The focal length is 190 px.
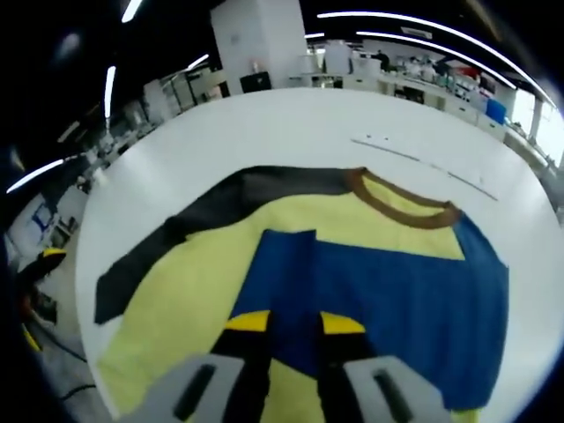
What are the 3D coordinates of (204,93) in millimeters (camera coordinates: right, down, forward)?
(-2589, -3948, 4005)

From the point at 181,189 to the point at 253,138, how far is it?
183 millimetres

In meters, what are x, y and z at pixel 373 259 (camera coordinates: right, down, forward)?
(0.067, 0.027, 0.141)

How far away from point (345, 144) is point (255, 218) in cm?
20.4

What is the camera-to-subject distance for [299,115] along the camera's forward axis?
423mm

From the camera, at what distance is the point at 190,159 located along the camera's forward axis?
35.8 centimetres

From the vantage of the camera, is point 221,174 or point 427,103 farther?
point 427,103

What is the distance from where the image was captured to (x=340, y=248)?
0.152 m

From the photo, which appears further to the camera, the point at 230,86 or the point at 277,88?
the point at 230,86

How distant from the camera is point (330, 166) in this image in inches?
9.54

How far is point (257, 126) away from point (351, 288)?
434mm

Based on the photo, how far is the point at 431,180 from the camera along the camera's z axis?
0.200 meters

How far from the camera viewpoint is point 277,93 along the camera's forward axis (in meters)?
0.749

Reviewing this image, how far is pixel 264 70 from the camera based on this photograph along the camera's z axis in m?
1.880

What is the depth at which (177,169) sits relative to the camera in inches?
13.53

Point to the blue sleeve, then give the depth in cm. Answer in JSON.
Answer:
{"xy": [388, 300], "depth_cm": 11.7}

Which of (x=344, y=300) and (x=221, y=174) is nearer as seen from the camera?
(x=344, y=300)

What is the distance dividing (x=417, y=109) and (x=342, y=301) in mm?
682
